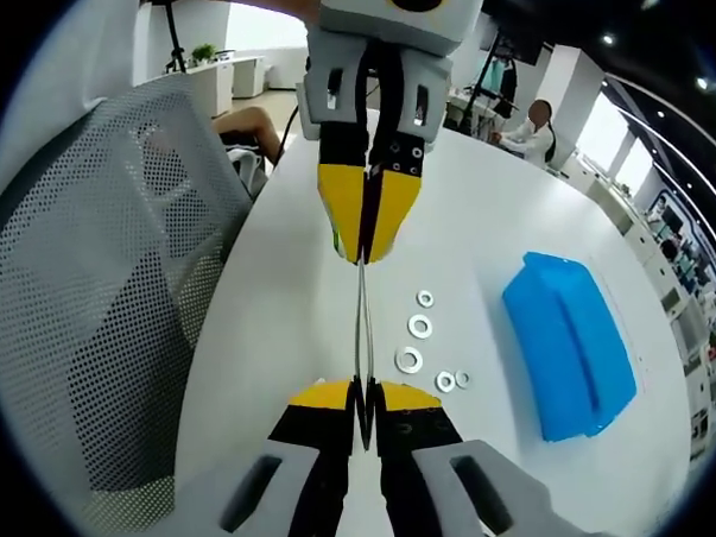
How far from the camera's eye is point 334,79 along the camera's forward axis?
0.10 m

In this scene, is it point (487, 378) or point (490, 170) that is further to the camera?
point (490, 170)

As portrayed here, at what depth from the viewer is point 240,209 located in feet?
0.76

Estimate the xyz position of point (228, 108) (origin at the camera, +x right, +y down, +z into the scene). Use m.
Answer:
(-1.797, -2.183, 2.598)

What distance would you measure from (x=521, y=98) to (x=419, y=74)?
4.80 m

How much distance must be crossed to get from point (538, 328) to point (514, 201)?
0.998ft

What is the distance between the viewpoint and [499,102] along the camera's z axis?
165.4cm

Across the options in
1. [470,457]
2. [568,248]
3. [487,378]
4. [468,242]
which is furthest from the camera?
[568,248]

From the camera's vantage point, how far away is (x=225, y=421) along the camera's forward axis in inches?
4.42

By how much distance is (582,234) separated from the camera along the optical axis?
1.288 feet

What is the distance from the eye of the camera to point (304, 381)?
14.1cm

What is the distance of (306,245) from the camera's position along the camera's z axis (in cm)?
21.5

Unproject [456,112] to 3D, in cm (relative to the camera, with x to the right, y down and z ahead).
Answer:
(90.0, -145.6, 187.7)

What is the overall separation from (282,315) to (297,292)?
22 mm

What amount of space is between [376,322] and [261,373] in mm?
88

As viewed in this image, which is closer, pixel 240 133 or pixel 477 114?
pixel 240 133

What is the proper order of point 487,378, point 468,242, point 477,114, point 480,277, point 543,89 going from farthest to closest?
point 543,89, point 477,114, point 468,242, point 480,277, point 487,378

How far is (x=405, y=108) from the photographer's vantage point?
0.354 ft

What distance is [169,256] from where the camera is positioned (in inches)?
6.23

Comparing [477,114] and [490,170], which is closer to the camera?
[490,170]

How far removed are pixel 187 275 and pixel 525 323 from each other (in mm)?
292

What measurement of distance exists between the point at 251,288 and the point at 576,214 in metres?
0.74

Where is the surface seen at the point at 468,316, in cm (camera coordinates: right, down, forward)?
(9.3, 4.1, 19.6)
